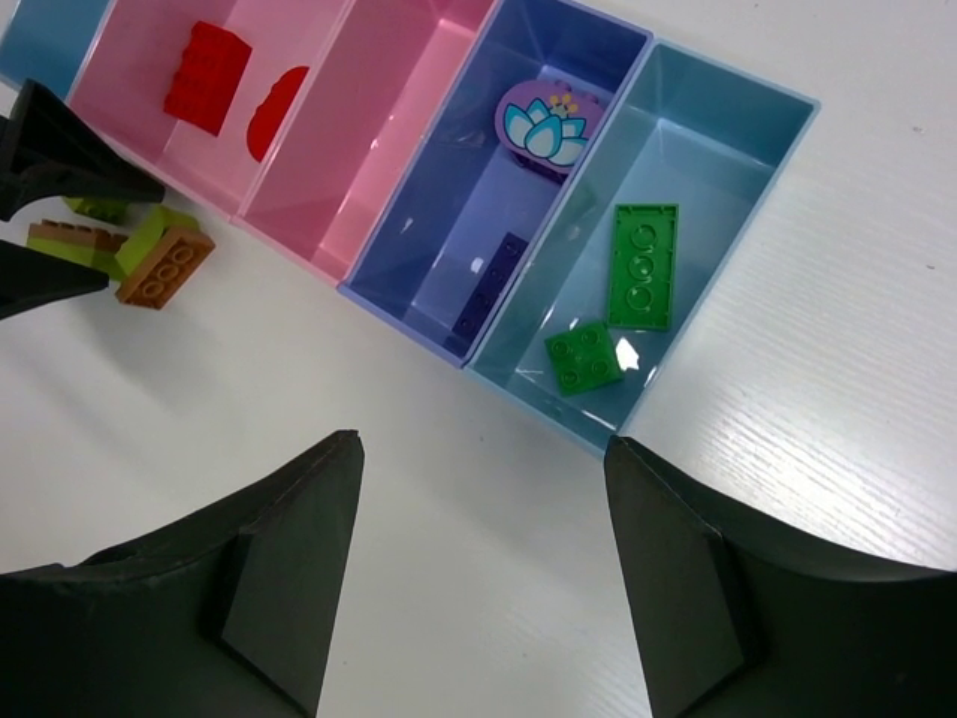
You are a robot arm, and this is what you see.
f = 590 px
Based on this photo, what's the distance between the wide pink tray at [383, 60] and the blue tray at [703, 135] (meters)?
About 0.18 m.

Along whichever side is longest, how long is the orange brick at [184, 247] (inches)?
About 3 in.

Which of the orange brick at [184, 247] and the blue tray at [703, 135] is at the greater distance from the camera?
The orange brick.

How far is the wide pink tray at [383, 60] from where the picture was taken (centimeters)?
About 33 cm.

